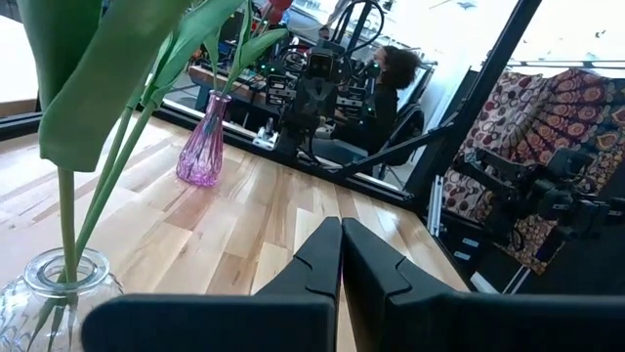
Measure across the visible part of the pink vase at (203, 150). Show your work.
Actual size ≈ 14.8 cm
Edge pixels: (193, 183), (222, 95)
Apparent size = √((222 - 193)² + (183 - 95)²) = 93 px
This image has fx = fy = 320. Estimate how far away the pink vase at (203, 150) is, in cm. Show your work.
Distance = focal length × actual size / apparent size = 320 × 14.8 / 93 = 50.9 cm
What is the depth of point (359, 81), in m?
0.60
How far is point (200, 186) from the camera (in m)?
0.52
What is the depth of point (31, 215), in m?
0.32
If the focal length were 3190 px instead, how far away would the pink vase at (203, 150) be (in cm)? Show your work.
Distance = focal length × actual size / apparent size = 3190 × 14.8 / 93 = 507.7 cm
